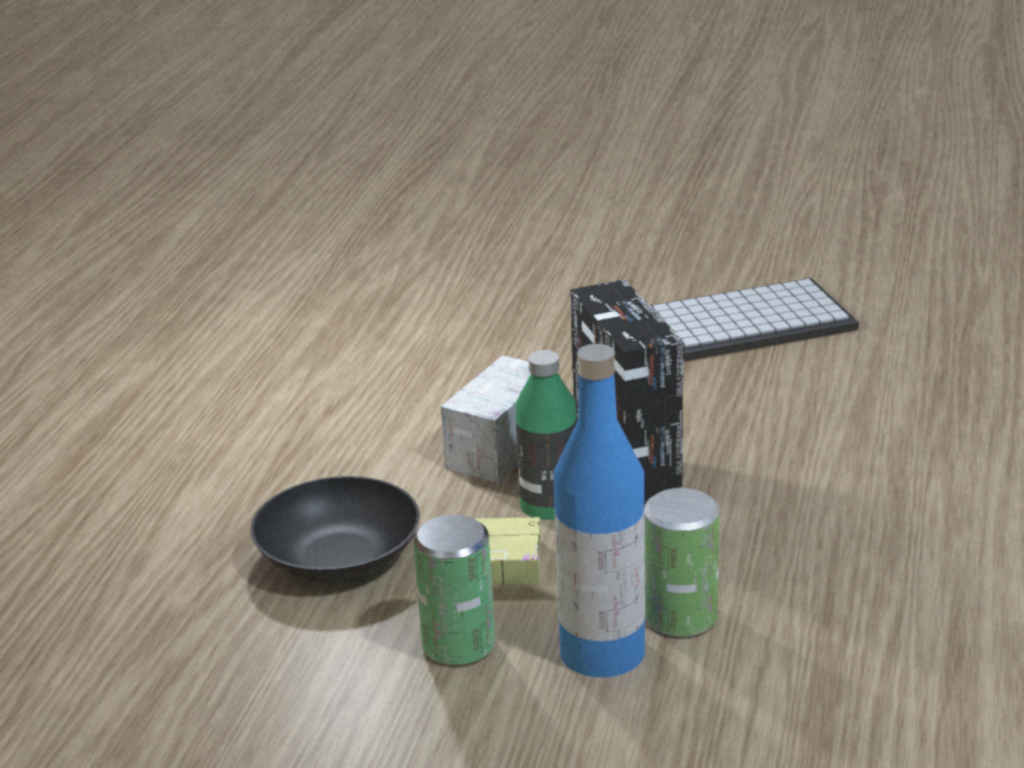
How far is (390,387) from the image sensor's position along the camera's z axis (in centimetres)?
201.0

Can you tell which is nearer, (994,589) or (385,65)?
(994,589)

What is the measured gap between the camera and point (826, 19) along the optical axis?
315.6cm

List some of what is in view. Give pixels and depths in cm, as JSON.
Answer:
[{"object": "can", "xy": [454, 589], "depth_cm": 150.7}]

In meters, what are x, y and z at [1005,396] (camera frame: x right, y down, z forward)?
(0.545, 0.014, 1.931)

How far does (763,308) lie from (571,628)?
0.712m

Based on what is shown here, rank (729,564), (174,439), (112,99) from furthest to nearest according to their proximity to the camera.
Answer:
(112,99), (174,439), (729,564)

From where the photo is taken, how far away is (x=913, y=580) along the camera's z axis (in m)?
1.636

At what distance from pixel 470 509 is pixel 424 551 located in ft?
0.911

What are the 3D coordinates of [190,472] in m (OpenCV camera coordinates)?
(-0.342, 0.094, 1.863)

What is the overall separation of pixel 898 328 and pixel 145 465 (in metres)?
0.892

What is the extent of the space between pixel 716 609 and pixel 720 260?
2.586ft

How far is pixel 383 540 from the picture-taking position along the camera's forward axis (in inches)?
67.84

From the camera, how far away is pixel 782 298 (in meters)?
2.130

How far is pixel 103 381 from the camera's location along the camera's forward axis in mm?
2052

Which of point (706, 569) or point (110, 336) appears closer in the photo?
point (706, 569)

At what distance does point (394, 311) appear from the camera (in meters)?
2.183

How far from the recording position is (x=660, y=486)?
1712mm
